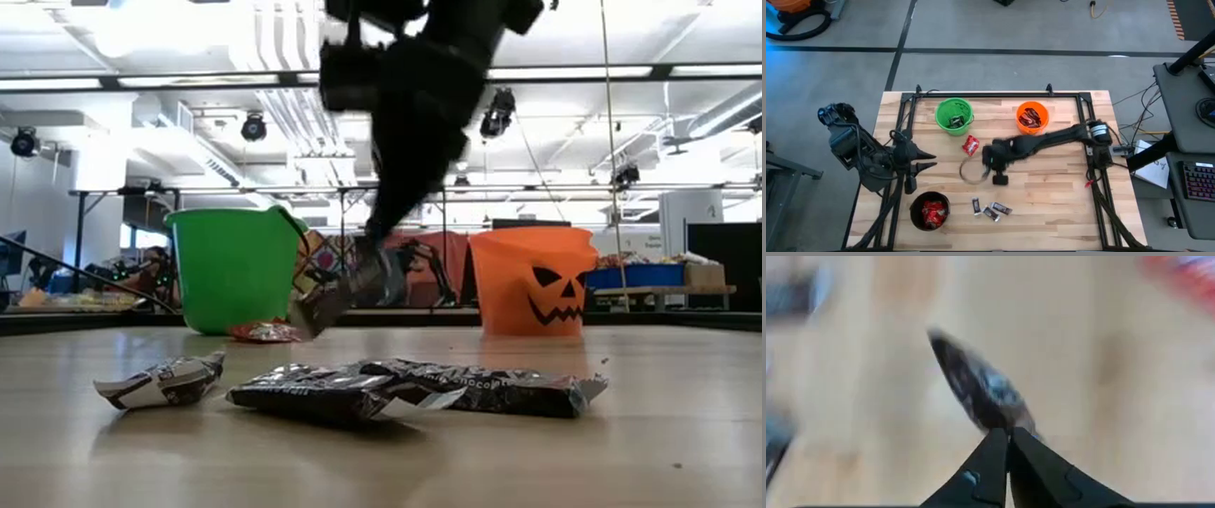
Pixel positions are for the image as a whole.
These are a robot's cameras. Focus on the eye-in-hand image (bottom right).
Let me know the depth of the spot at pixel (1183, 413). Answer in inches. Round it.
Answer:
7 in
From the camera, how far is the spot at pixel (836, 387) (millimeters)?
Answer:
178 mm
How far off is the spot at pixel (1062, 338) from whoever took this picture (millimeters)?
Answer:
182 mm
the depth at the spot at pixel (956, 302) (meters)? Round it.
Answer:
0.18 m
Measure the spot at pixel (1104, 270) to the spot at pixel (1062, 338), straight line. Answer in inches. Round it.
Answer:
2 in
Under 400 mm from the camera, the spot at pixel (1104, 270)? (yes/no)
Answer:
yes
